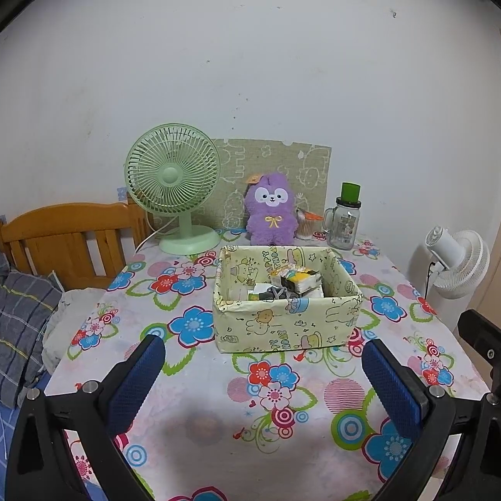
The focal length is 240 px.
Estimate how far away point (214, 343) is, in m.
0.346
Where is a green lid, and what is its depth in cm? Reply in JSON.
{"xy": [350, 190], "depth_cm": 58.6}
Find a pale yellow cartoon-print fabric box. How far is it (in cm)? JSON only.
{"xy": [299, 322], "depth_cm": 30.4}
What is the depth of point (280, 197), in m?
0.638
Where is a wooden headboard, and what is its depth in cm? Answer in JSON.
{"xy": [59, 239], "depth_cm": 67.2}
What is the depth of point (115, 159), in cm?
60.0
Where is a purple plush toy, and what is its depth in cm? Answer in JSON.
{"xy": [269, 200], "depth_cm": 62.6}
